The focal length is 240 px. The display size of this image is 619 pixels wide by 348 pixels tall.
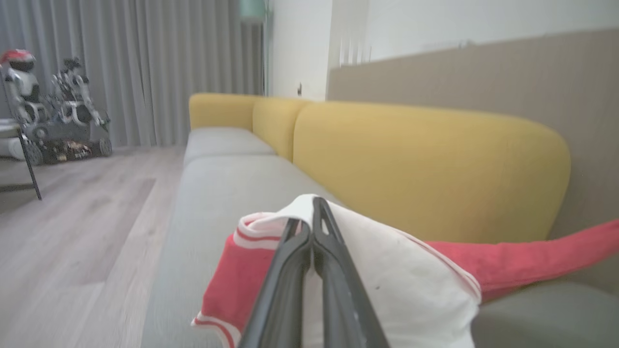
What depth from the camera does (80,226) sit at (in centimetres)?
116.8

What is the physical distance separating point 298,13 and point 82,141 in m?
2.446

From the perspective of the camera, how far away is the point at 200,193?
79.3 centimetres

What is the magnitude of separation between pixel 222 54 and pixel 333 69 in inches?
83.23

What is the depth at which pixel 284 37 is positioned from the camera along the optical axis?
233.5cm

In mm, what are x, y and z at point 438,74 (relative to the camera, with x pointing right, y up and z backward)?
(480, 411, -867)

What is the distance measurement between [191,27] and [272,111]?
2.038 meters

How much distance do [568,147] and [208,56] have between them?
3.416 m

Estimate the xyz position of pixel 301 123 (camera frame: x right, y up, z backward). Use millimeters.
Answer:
(-46, 331, -1285)

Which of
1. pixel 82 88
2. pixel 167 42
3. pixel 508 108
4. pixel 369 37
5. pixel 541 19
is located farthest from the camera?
pixel 167 42

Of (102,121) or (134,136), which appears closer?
(102,121)

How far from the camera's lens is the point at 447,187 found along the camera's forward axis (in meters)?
0.517

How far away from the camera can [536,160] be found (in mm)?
441

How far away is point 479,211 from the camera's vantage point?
0.465m

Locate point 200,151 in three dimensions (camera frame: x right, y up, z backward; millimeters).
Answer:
(-652, 199, -1407)

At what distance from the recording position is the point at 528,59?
1.993ft

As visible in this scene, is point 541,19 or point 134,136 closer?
point 541,19

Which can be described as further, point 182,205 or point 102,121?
point 102,121

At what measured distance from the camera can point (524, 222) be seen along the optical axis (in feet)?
1.565

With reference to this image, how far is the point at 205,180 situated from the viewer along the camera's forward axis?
906 mm

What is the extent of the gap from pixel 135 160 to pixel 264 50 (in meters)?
2.047

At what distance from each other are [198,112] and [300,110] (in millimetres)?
1496

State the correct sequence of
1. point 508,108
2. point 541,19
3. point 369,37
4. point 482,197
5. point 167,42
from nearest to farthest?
point 482,197
point 508,108
point 541,19
point 369,37
point 167,42
